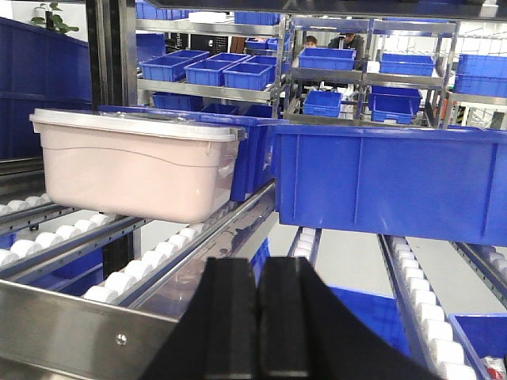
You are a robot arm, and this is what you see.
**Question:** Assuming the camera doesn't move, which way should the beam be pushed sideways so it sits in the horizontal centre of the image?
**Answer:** right

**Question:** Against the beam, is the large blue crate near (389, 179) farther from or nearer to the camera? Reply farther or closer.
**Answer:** farther

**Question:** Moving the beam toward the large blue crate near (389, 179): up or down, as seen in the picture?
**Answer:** up

